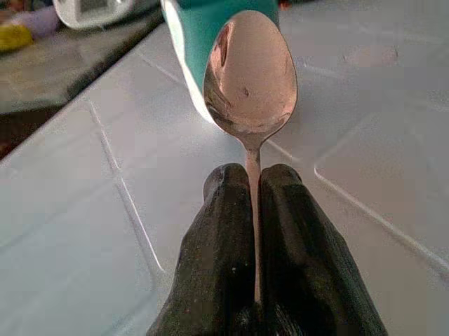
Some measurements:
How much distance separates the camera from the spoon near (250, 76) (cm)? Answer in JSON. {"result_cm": 12.0}
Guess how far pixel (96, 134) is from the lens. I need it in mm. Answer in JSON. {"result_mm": 287}
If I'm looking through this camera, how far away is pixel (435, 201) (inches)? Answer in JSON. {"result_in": 5.5}
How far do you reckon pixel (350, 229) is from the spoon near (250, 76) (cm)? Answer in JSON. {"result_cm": 8.8}
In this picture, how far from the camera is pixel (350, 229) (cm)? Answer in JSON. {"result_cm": 13.9}
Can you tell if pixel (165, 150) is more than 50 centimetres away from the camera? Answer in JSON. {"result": false}
